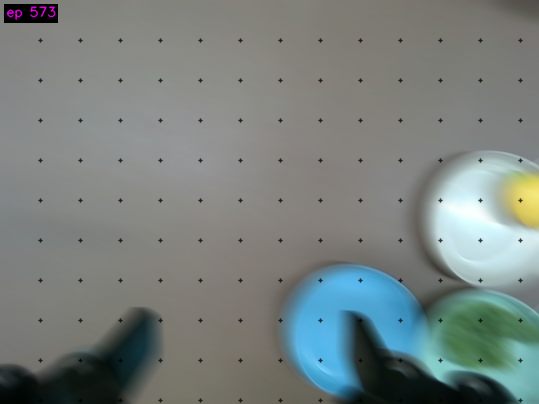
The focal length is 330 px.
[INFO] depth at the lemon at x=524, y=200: 456 millimeters
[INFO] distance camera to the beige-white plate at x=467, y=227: 490 millimeters
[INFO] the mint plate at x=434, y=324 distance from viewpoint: 485 millimeters
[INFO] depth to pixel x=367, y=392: 87 millimeters
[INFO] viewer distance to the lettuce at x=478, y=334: 488 millimeters
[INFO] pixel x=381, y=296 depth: 491 millimeters
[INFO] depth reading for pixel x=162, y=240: 502 millimeters
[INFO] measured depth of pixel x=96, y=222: 501 millimeters
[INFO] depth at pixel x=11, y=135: 498 millimeters
